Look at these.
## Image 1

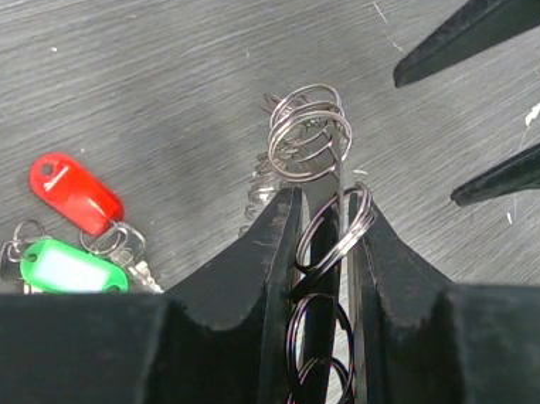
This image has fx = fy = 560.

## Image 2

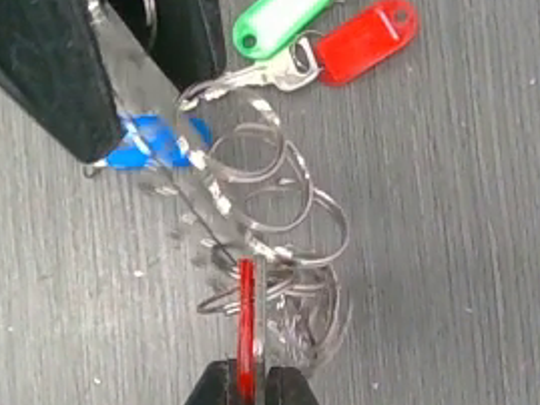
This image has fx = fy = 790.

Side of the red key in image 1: left.
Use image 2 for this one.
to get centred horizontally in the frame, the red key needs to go left.
